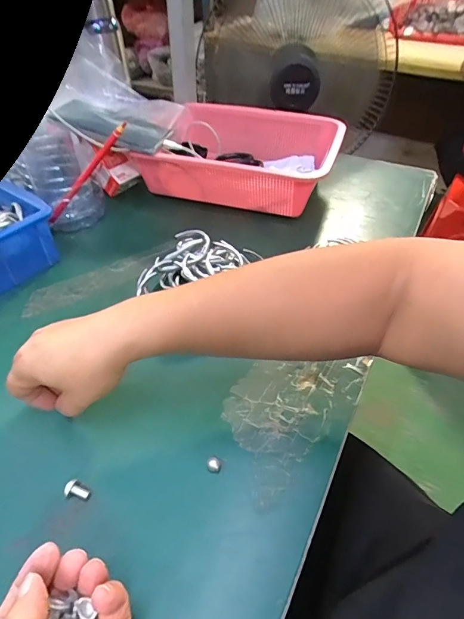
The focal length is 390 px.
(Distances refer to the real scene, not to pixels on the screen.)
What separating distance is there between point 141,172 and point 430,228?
0.91 metres

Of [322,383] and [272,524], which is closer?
[272,524]

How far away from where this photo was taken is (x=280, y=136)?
25.10 inches

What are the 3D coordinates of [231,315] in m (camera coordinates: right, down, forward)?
(-0.001, 0.004, 0.281)

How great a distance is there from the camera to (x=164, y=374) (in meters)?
0.35

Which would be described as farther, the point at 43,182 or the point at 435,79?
the point at 435,79

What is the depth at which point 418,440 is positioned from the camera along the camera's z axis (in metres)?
1.06

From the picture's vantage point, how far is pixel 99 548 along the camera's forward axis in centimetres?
26.5

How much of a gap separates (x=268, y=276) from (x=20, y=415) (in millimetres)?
241

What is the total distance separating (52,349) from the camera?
0.911ft

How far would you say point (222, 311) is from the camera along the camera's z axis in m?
0.28

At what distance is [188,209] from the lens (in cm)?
57.6

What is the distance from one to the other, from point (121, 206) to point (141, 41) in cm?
142.2

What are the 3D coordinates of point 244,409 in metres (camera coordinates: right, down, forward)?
(0.011, 0.087, 0.340)

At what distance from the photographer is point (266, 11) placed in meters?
1.23

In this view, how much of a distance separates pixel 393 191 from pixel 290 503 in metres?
0.52

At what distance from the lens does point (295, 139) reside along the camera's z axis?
63.3cm

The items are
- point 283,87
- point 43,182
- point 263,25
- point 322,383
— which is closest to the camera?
point 322,383

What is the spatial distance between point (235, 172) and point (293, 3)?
2.749ft

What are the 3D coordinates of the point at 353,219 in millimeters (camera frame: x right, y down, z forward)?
(177, -131, 568)

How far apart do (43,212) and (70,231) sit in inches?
3.72

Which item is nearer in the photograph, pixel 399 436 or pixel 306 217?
pixel 306 217

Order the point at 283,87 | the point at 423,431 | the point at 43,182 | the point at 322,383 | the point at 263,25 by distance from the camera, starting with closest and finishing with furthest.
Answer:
the point at 322,383, the point at 43,182, the point at 283,87, the point at 423,431, the point at 263,25
